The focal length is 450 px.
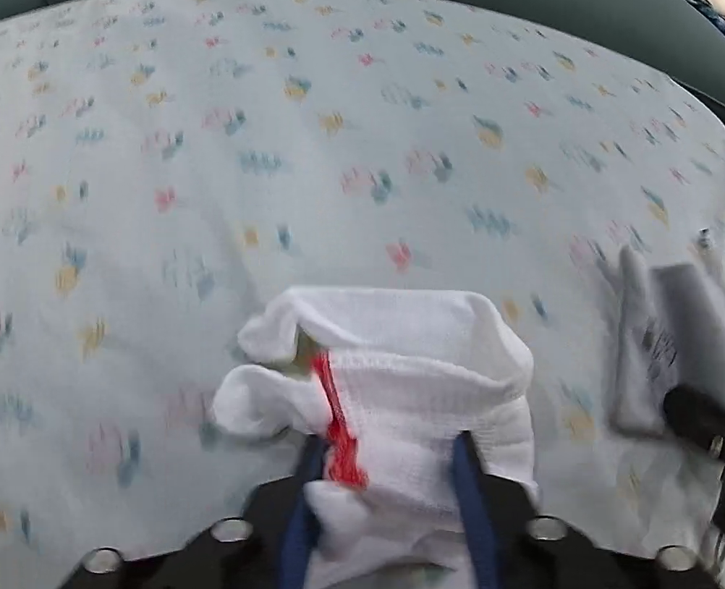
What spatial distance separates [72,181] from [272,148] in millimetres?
96

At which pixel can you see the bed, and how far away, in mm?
(168, 164), 177 mm

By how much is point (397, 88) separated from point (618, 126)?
0.139m

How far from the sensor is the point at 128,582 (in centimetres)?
5.9

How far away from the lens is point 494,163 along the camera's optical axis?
194 millimetres

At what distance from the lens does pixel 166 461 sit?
0.118 meters

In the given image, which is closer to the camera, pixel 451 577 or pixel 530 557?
pixel 530 557

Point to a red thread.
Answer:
(338, 433)

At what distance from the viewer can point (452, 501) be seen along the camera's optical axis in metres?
0.104

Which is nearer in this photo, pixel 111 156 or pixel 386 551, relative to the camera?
pixel 386 551

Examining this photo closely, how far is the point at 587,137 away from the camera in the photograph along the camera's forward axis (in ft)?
0.713

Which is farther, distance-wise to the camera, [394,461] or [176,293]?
[176,293]

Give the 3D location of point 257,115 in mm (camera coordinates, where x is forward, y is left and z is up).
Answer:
(197, 50, 86)

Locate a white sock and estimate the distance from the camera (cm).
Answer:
(422,410), 11.6 cm

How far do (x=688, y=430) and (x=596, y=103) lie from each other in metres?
0.213

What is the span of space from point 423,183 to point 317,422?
4.42 inches

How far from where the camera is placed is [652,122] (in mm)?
243

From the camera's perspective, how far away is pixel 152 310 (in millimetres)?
143

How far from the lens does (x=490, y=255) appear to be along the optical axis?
6.56 inches

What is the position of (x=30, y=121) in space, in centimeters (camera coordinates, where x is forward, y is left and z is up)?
(19.1, 19.3, 10.4)
